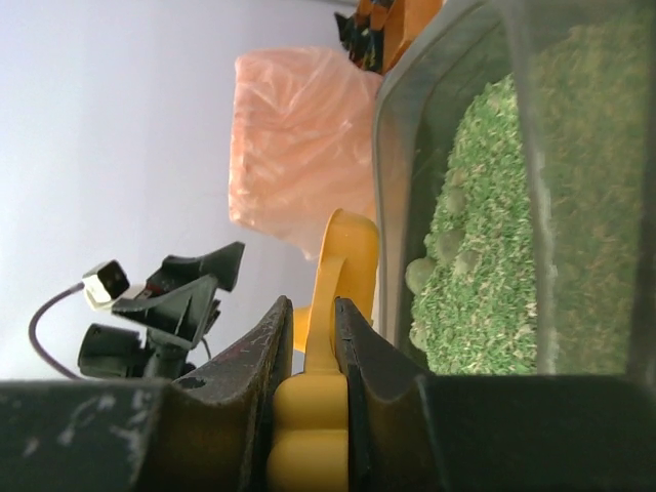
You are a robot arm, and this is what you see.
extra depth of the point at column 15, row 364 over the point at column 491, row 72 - 527 mm
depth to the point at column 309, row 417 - 83 mm
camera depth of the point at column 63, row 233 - 821 mm
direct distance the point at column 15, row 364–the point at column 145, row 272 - 328 mm
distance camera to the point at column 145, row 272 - 856 mm
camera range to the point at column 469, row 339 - 298 mm
